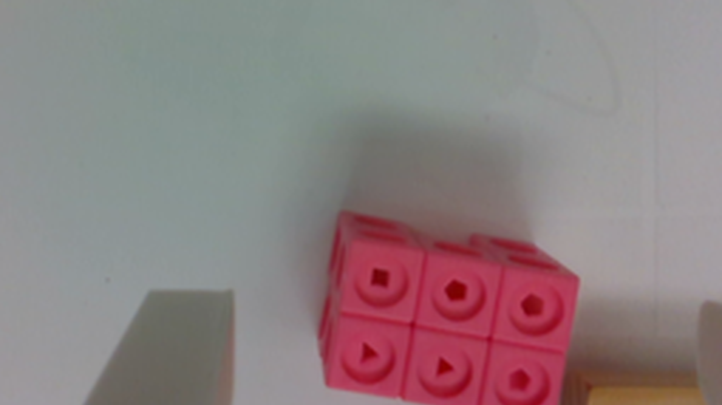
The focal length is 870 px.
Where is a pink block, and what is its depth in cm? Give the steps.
Pixel: (445, 366)
Edges: (408, 363), (483, 377)
Size in the image = √((483 − 408)² + (377 − 363)²) = 76 px
Physical size ≈ 1.9 cm
Depth = focal length × physical size ÷ size in the image = 870 × 1.9 ÷ 76 = 21.8 cm
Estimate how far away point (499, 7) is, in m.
0.255
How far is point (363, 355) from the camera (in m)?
0.224
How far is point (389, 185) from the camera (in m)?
0.257
